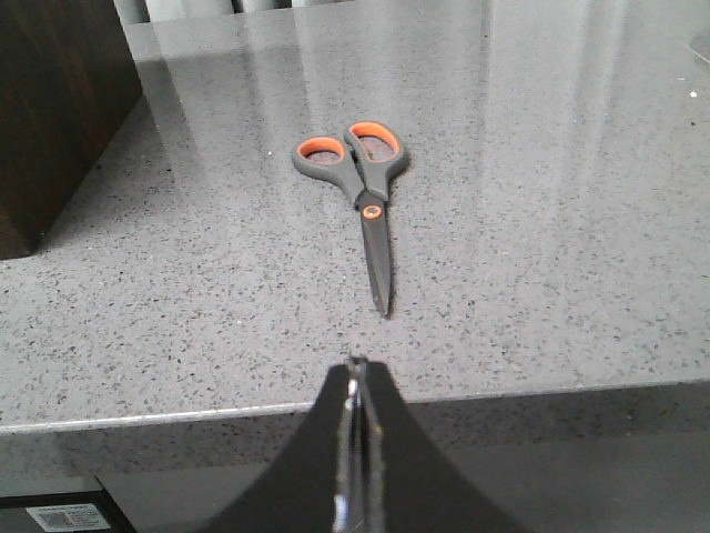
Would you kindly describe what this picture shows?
A pair of grey and orange scissors lies on a speckled grey countertop, with a dark gripper in front of it at the bottom of the view and a dark brown object at the left.
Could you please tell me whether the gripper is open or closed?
The gripper appears to be closed, with its fingers together.
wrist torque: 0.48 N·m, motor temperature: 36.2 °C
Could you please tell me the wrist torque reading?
0.48 N·m
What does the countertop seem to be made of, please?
Speckled stone, possibly granite
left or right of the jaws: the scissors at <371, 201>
right
